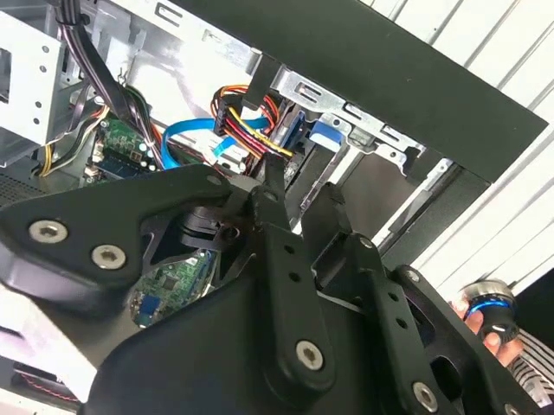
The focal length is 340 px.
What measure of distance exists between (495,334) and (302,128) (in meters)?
0.384

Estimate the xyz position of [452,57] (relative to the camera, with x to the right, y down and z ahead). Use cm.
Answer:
(15.9, -13.3, 30.6)

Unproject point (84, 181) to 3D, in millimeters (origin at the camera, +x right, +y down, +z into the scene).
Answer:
(-211, -25, 376)

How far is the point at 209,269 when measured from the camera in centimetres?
38.8

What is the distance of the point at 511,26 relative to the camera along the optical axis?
0.289 meters

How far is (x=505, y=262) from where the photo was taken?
413mm

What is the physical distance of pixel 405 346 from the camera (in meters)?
0.079

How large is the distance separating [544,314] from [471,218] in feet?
0.686

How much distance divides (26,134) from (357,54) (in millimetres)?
179

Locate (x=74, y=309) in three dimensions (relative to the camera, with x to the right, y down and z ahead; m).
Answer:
(-0.039, 0.020, 0.066)

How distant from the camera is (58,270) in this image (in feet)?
0.204

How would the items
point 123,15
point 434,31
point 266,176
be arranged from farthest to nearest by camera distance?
point 434,31
point 123,15
point 266,176

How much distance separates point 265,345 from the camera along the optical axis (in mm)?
68

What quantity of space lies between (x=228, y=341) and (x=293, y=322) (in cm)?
1.4

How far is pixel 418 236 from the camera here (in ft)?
0.626

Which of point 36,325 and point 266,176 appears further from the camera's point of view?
point 266,176

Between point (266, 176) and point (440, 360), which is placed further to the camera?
point (266, 176)

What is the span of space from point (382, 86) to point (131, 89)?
0.686ft

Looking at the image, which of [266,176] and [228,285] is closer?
[228,285]

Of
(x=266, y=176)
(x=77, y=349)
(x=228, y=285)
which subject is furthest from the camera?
(x=266, y=176)

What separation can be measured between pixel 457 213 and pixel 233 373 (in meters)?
0.159

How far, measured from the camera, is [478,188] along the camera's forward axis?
0.172 meters

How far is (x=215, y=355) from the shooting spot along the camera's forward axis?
6.5 cm
